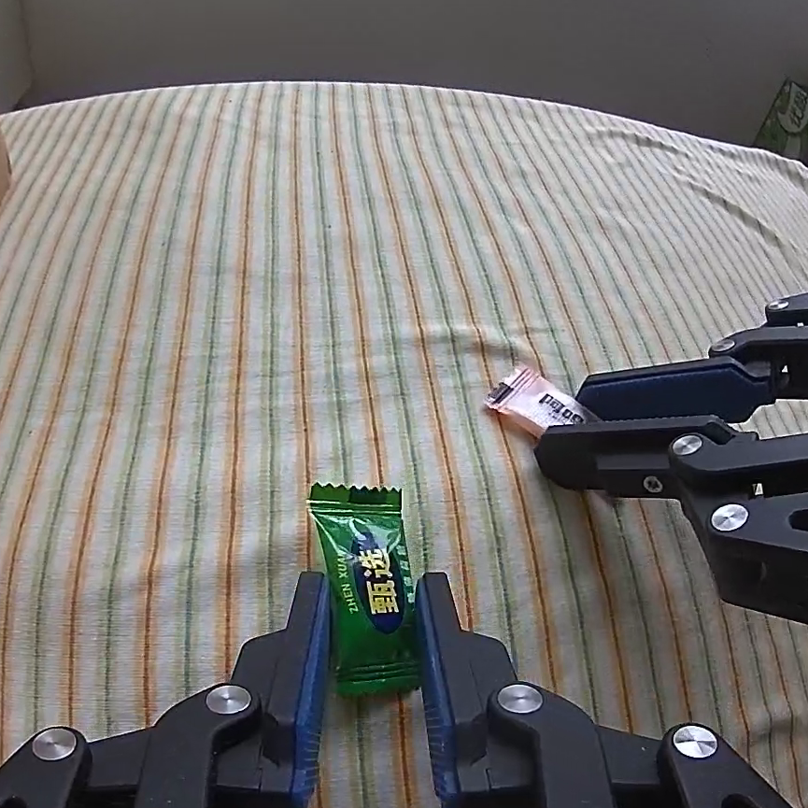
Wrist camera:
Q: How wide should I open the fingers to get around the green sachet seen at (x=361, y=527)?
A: About 0.7 inches across.
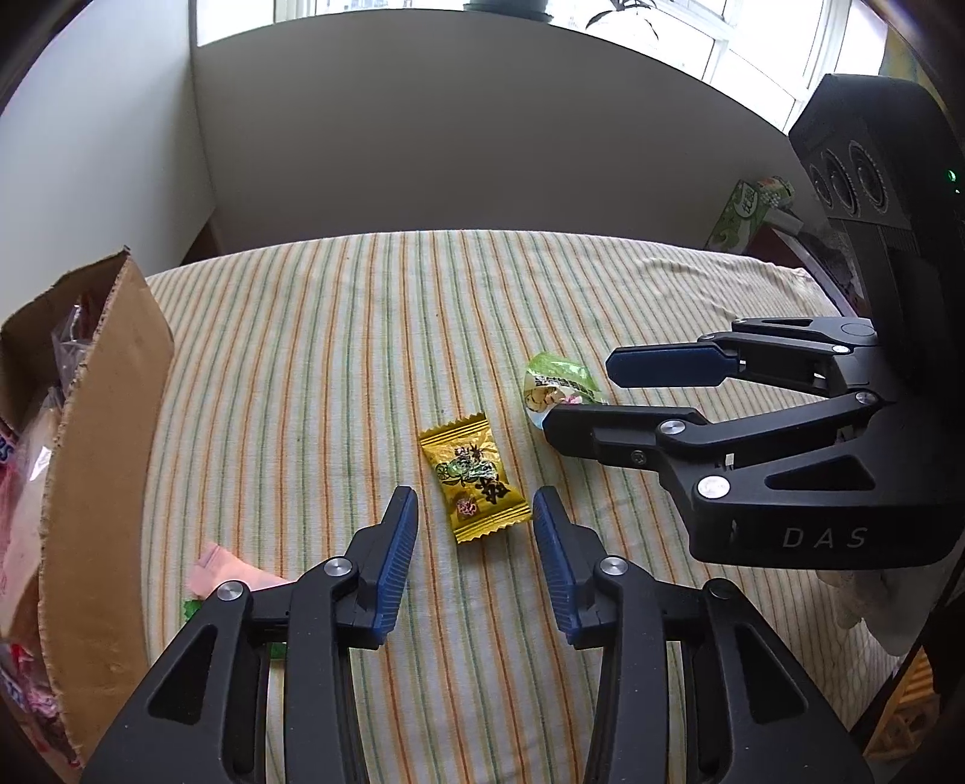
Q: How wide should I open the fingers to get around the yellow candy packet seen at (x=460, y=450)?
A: About 0.9 inches across.
